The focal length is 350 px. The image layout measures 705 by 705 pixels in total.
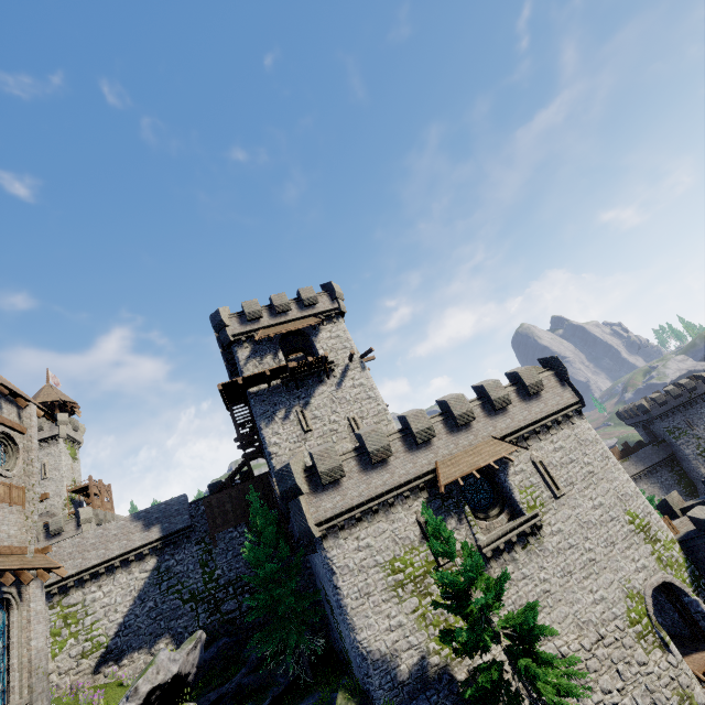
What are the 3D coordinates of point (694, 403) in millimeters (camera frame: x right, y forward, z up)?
(57400, 59156, -8596)

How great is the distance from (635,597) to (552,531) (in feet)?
16.4

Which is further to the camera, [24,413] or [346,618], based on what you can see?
[24,413]

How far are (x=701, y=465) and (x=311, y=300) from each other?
2698 inches

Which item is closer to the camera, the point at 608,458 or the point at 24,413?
the point at 24,413

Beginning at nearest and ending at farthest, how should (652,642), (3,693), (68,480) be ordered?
(3,693) → (652,642) → (68,480)

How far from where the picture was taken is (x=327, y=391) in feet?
92.5

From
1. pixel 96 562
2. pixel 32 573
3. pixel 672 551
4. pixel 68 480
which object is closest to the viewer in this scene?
pixel 32 573

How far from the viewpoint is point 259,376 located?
86.1 feet

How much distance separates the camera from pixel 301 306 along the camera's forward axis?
3138 cm

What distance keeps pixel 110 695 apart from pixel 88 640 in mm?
4575

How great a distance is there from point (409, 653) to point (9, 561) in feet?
60.2

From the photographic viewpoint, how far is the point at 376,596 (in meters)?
17.2

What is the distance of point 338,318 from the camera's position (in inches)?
1258

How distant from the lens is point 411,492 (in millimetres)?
19938

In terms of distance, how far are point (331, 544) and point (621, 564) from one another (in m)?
16.4

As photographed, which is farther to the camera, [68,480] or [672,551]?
[68,480]

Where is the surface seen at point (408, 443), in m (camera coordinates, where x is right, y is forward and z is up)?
(3.31, 20.95, -5.40)

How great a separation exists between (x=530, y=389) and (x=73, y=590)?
35.5 metres

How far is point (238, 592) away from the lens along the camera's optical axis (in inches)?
1068

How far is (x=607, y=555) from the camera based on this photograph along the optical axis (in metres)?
19.9

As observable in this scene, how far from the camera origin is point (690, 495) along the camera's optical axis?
57188mm

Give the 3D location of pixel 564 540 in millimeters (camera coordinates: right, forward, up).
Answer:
(11984, 19922, -10615)
